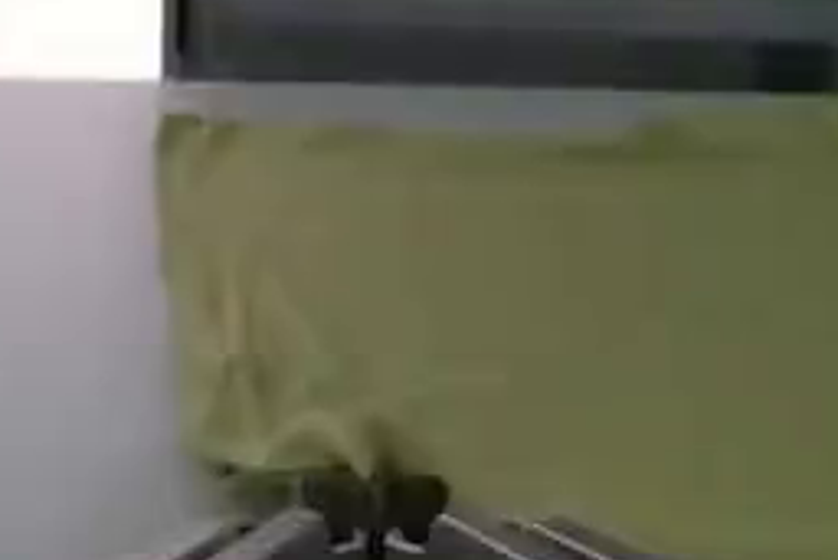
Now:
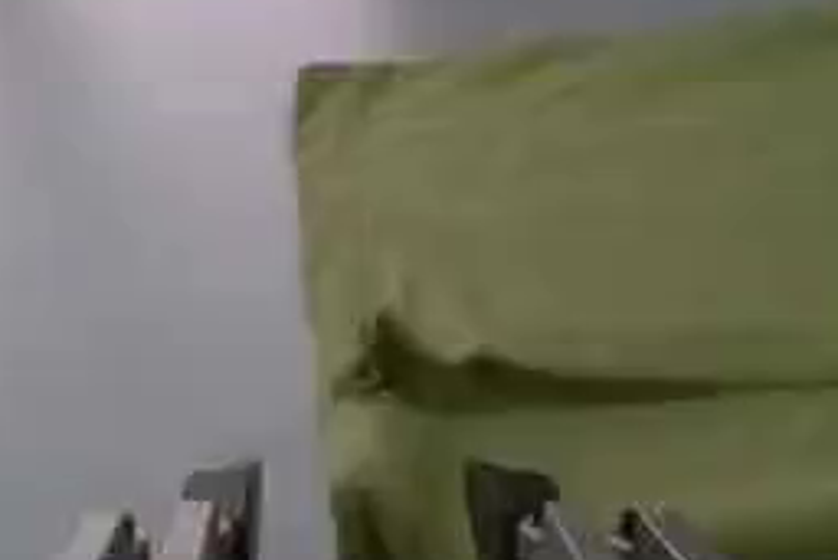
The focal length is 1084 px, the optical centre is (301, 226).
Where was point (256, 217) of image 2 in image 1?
[14, 460]
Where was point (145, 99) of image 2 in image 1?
out of view
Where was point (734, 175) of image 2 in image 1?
[584, 482]
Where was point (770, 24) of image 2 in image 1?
[605, 290]
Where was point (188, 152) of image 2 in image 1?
out of view
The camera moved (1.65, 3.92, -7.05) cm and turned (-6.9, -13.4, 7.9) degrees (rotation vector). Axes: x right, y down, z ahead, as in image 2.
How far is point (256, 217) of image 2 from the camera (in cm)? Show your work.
Same point in image 1: (14, 460)
Lens distortion: small
With the camera's turn undone = (14, 460) rotated by (6.9, 13.4, -7.9) degrees = (300, 339)
Parallax in y = 339 − 217 = 122 px
Pixels from centre = 339 − 226 = 113 px
Depth = (focal length × move down − pixels from centre × move ahead) ÷ parallax = (1084 × 3.92 − 113 × (-7.05)) ÷ 122 = (4249.28 − (-796.65)) ÷ 122 = 5045.93 ÷ 122 = 41.4 cm
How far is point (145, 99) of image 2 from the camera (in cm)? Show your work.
Same point in image 1: out of view, so can't triangulate
Estimated depth ≈ 52.3 cm
